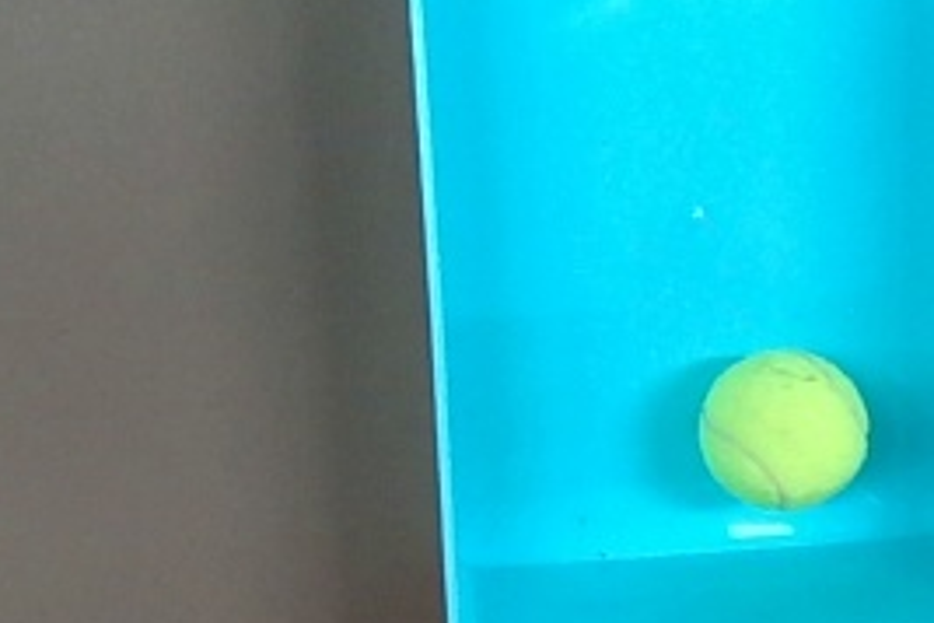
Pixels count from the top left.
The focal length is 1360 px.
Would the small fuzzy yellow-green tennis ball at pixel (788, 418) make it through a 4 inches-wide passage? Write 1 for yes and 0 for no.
1
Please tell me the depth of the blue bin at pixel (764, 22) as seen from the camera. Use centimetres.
55.9 centimetres
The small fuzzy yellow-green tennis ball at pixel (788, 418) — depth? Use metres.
0.534 metres
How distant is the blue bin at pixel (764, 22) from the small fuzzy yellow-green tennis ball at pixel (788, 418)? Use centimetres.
16.5 centimetres
